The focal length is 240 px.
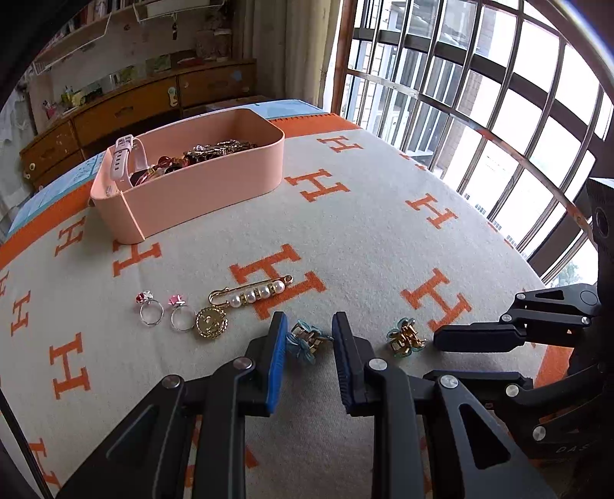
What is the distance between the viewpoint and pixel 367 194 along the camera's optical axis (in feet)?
0.705

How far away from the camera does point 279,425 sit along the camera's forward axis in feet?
0.313

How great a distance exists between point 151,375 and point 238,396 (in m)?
0.077

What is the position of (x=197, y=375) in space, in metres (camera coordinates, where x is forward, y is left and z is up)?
(0.106, 0.058, -0.061)

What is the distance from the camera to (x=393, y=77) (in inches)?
21.34

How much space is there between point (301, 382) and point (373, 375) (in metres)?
0.052

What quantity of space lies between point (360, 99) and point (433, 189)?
0.769m

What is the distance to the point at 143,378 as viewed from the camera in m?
0.098

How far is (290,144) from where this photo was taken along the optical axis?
269 mm

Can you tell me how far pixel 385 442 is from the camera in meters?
0.046

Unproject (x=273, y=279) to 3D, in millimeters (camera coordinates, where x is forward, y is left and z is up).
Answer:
(146, 20, -12)

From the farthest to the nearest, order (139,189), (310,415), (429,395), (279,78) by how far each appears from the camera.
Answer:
(279,78) → (139,189) → (310,415) → (429,395)

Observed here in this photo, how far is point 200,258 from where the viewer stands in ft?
0.503

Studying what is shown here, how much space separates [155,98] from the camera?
63.5cm

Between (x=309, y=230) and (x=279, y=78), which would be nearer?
(x=309, y=230)

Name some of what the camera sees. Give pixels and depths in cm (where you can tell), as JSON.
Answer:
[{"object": "pink watch strap", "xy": [119, 160], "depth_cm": 15.0}, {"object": "blue-and-gold flower clip", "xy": [307, 342], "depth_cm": 12.1}, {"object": "pink tray", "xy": [215, 192], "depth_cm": 17.1}, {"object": "wooden dresser", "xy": [126, 104]}, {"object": "barred window", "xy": [479, 96]}, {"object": "gold pearl pin", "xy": [245, 299], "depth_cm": 13.5}]

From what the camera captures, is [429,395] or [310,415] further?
[310,415]

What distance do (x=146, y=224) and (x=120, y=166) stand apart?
6.9 cm
